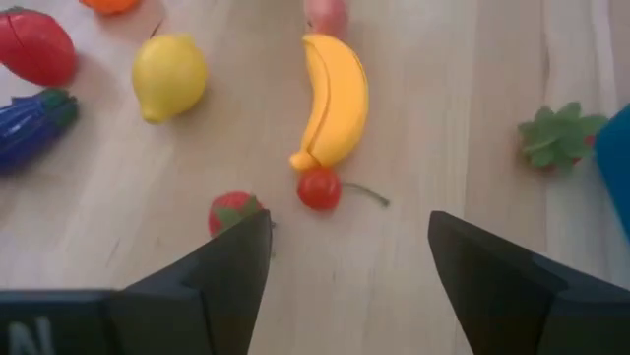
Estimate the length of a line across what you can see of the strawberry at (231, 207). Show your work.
True size ≈ 2.7 cm
Edges: (208, 221), (252, 195)
Size in the image = √((252 − 208)² + (221 − 195)²) = 51 px
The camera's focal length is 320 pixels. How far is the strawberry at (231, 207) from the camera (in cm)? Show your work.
Depth = focal length × true size / size in the image = 320 × 2.7 / 51 = 16.9 cm
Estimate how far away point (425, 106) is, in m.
0.217
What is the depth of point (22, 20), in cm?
19.7
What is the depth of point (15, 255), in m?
0.189
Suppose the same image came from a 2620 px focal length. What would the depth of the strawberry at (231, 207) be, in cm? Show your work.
Depth = focal length × true size / size in the image = 2620 × 2.7 / 51 = 138.7 cm
